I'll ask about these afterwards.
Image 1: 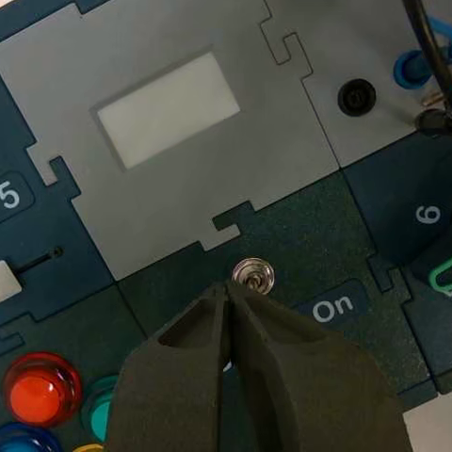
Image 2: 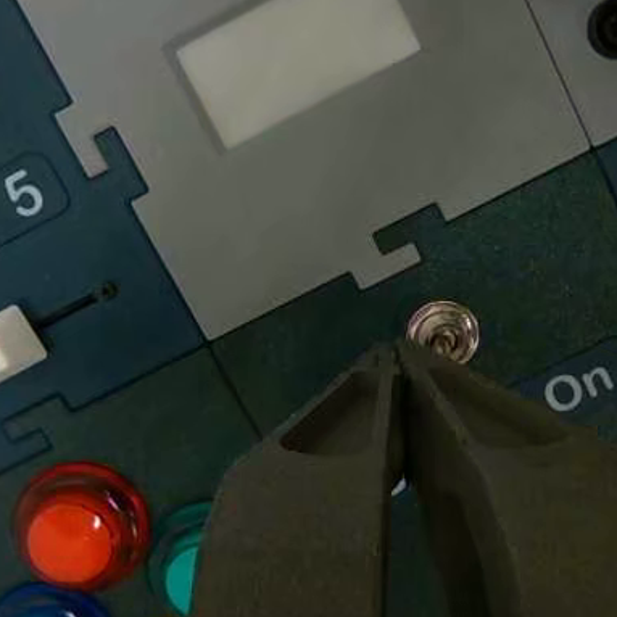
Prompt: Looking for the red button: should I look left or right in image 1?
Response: left

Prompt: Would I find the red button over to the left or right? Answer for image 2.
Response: left

